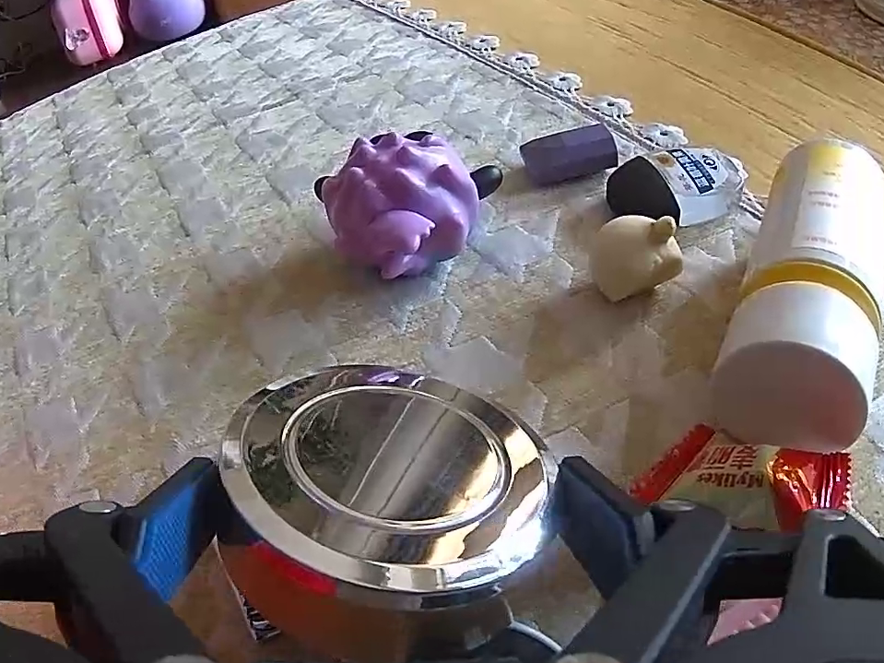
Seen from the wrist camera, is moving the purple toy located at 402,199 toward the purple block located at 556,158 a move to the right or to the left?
right

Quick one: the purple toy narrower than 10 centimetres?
Yes

